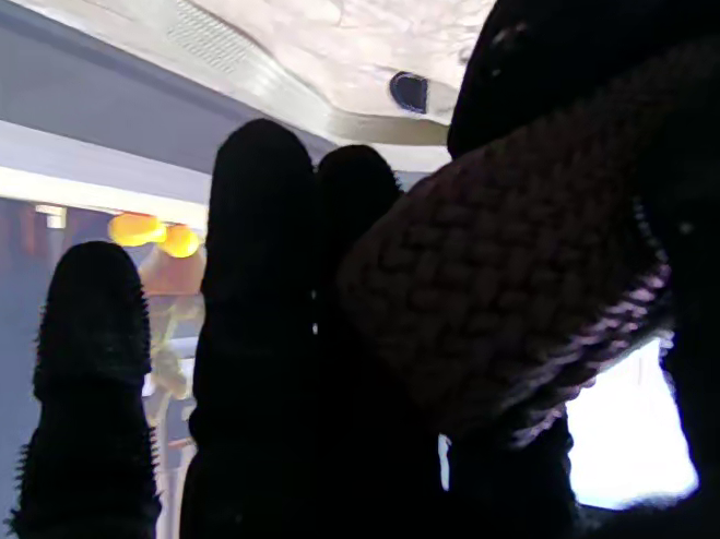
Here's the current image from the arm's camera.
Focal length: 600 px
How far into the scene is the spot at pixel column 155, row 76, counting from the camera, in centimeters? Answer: approximately 52.1 cm
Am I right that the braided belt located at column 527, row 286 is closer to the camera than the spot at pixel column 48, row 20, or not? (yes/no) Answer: yes
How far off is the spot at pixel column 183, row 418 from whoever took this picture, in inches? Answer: approximately 20.3 in
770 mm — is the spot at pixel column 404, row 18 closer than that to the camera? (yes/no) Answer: yes
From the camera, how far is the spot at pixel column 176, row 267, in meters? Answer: approximately 0.527 m
